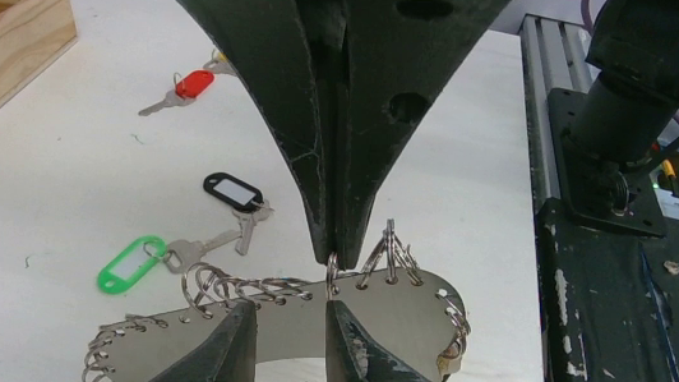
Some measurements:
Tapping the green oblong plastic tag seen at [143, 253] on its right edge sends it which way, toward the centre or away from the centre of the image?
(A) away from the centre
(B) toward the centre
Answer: A
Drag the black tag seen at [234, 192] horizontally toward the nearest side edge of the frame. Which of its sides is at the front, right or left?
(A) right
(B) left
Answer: B
